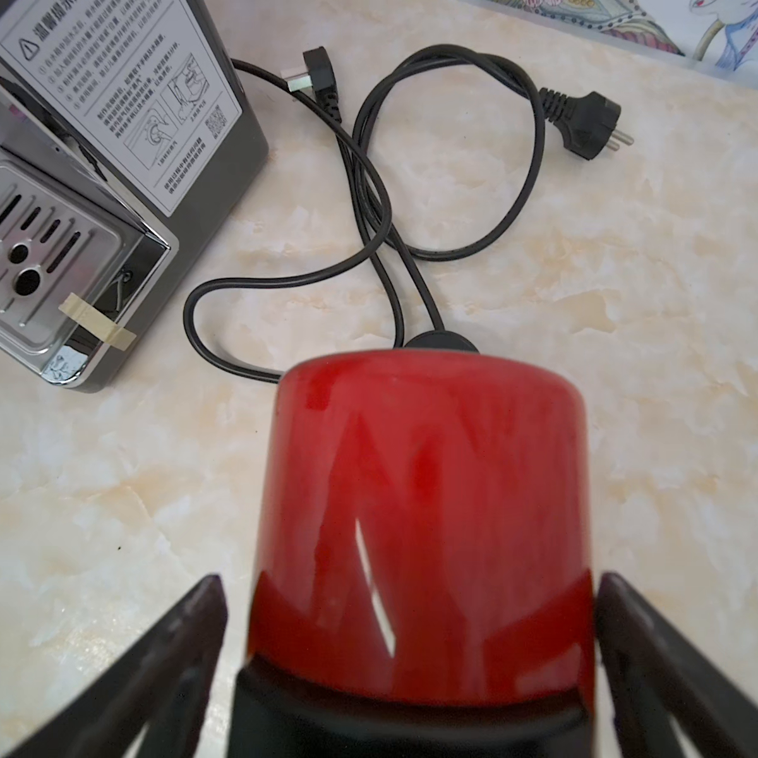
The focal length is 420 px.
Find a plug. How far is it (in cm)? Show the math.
Position in the image: (583, 117)
Edges: (557, 128), (619, 104)
Apparent size = √((619 - 557)² + (128 - 104)²) = 66 px
True size ≈ 4.4 cm
Distance from the camera = focal length · true size / apparent size = 420 · 4.4 / 66 = 28.0 cm
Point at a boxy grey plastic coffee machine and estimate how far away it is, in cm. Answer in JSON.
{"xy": [66, 225], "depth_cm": 27.4}
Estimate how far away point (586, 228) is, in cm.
30.8
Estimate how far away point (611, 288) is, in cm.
29.7
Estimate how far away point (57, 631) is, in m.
0.253
